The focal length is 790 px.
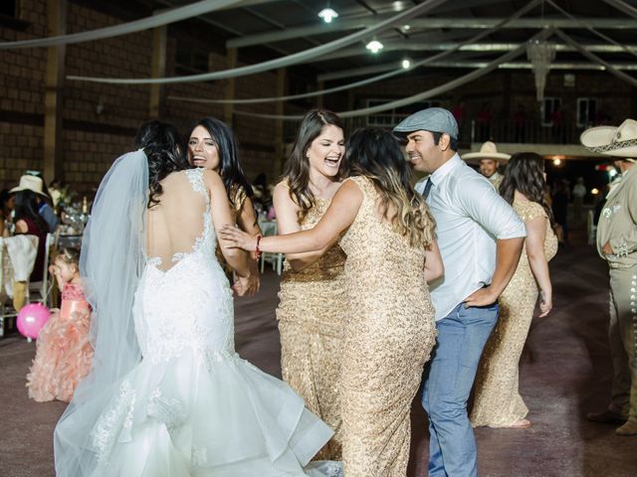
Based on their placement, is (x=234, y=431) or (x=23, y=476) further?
(x=23, y=476)

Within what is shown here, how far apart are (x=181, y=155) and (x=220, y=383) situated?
837 millimetres

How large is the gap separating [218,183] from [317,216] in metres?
0.43

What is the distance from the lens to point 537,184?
13.9 ft

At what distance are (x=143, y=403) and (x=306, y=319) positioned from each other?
28.5 inches

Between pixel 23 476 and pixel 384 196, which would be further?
pixel 23 476

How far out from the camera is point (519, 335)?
423 cm

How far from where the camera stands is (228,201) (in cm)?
293

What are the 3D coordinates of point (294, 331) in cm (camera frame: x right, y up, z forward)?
(-10, -37, 312)

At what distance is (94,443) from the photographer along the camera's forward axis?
8.89 feet

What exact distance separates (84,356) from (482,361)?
2.32 m

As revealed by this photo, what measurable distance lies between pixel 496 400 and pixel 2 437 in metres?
2.49

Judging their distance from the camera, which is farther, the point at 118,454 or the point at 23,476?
the point at 23,476

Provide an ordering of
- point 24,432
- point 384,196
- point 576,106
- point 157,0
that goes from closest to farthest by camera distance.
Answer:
point 384,196 → point 24,432 → point 157,0 → point 576,106

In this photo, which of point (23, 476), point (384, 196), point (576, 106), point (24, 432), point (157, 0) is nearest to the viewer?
point (384, 196)

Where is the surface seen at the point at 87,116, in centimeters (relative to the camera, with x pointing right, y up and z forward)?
(-386, 203, 1323)

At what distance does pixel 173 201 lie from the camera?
9.27 feet

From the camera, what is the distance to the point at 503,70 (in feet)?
79.9

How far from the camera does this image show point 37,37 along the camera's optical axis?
1181 centimetres

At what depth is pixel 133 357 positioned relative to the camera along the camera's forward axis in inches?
114

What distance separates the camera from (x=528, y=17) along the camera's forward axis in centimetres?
1698

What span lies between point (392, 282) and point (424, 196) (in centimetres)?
62

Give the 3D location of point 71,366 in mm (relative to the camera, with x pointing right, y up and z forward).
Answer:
(-1450, -750, 4648)
